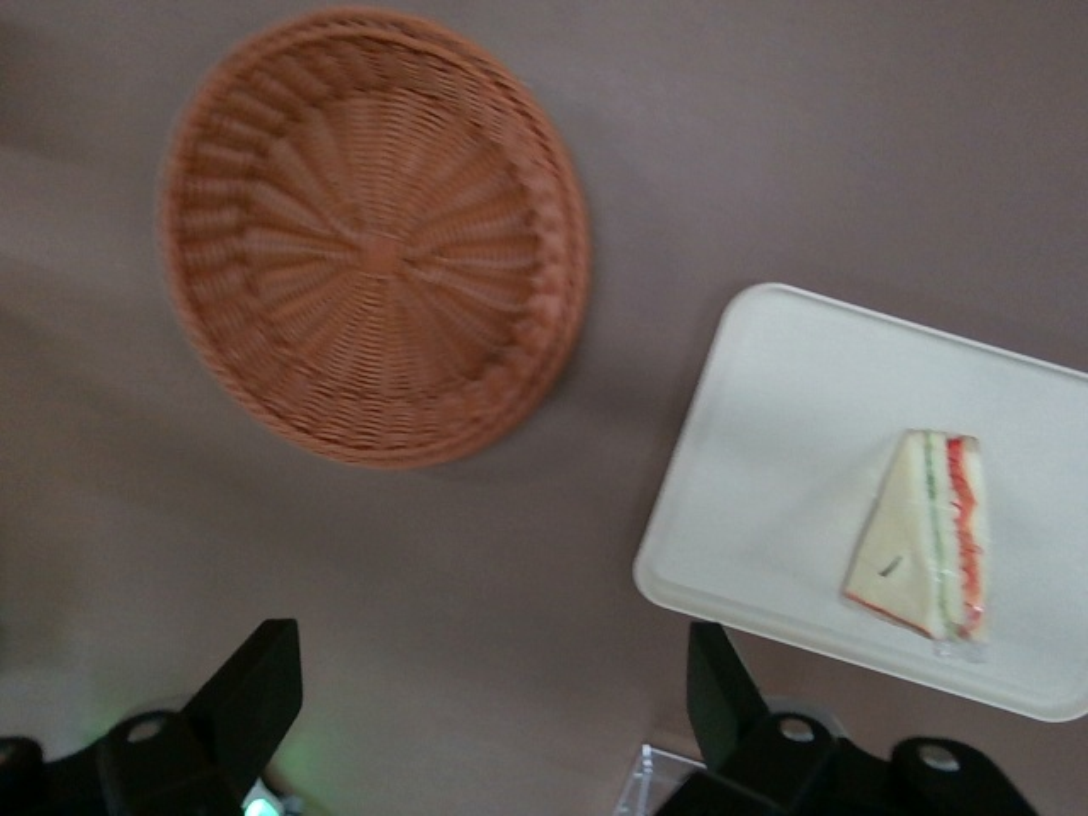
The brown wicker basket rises 0.061 m from the table.
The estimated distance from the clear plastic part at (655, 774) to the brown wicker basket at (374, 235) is 0.512 m.
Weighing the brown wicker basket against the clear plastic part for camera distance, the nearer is the brown wicker basket.
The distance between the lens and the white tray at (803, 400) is 0.478 m.
